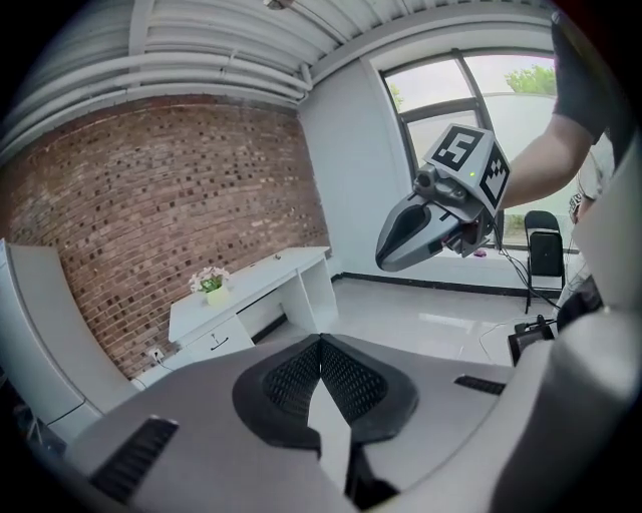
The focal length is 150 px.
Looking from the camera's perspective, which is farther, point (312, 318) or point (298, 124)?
point (298, 124)

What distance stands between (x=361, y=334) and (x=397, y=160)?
1.748 m

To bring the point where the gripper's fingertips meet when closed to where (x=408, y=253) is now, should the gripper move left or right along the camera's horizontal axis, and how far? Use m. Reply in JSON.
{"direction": "right", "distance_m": 0.089}

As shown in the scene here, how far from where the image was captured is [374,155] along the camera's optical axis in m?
1.452

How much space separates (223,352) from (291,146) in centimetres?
218.4

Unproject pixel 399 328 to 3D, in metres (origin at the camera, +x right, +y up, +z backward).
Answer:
(0.684, -0.630, -1.177)

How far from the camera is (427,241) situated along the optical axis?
143mm

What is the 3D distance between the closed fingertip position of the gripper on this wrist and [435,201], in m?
0.178

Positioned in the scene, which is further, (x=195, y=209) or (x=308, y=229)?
(x=308, y=229)

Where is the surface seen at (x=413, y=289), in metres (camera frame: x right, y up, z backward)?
(1.097, -0.389, -1.633)

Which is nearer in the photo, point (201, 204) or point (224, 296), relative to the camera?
point (224, 296)

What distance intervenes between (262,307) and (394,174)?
1.938m

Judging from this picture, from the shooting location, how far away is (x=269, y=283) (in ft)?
2.935

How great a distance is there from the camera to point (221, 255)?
1192mm

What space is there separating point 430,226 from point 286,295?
138.7 centimetres

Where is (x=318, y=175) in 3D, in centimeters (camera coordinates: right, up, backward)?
(-4.2, 112.1, -196.4)

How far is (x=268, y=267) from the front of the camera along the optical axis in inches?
47.47

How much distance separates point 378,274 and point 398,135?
166.6cm

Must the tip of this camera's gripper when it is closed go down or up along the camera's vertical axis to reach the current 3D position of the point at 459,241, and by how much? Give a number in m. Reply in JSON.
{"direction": "up", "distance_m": 0.071}

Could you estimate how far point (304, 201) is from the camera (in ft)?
6.167

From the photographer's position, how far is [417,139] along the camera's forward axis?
4.386 ft

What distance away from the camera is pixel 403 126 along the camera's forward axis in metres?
1.279

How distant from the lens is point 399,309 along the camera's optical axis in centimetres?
139.9

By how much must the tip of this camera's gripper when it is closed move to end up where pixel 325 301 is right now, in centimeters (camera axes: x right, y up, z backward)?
(3.2, -39.7, -138.5)

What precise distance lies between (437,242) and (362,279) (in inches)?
82.46

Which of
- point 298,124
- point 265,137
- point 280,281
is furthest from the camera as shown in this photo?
point 298,124

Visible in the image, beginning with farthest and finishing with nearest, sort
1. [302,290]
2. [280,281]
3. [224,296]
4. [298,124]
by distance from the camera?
1. [298,124]
2. [302,290]
3. [280,281]
4. [224,296]
